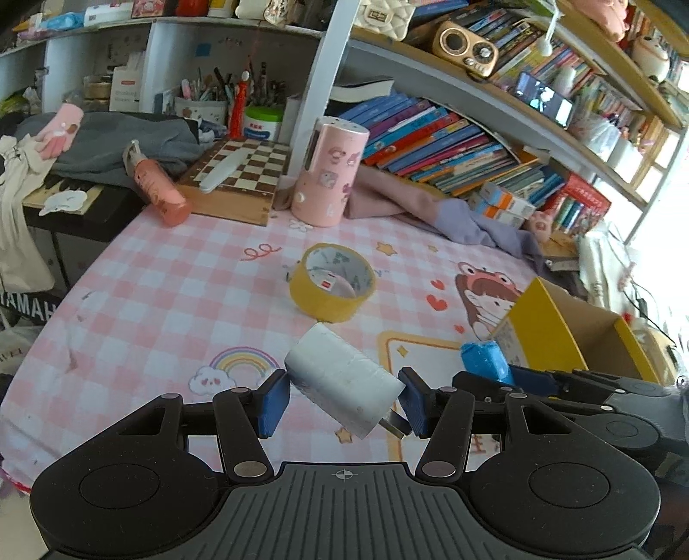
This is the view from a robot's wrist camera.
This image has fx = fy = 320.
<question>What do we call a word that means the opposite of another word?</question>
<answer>A word with the opposite meaning is called an antonym.</answer>
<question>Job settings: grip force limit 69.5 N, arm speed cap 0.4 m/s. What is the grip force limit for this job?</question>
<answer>69.5 N</answer>
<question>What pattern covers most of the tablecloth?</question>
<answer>It has a pink and white checked pattern.</answer>
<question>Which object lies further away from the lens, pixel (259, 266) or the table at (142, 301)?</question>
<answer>pixel (259, 266)</answer>
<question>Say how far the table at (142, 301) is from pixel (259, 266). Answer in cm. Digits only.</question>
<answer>14.6</answer>
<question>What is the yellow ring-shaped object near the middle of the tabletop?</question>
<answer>It is a roll of tape.</answer>
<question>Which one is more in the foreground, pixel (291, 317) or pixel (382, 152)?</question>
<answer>pixel (291, 317)</answer>
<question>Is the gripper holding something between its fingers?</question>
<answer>Yes, it is.</answer>
